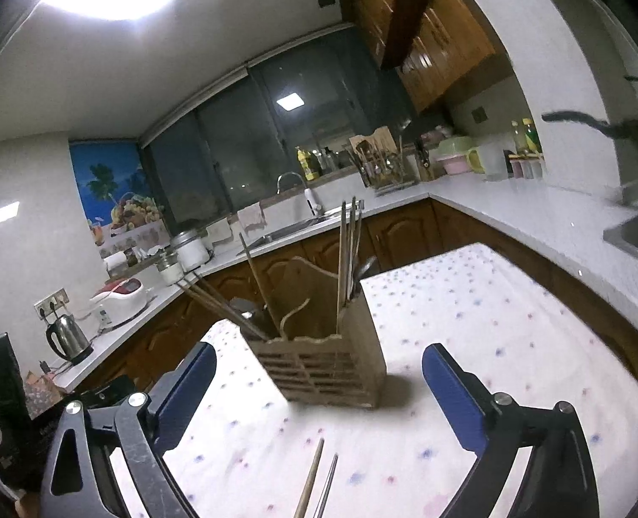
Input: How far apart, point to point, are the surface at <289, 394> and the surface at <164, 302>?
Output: Around 116.1 cm.
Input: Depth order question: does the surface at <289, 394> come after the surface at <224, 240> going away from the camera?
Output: no
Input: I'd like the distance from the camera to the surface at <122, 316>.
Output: 103.0 cm from the camera.
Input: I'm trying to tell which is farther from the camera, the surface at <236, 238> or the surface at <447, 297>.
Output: My answer is the surface at <236, 238>.
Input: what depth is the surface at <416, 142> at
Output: About 142.5 cm from the camera.
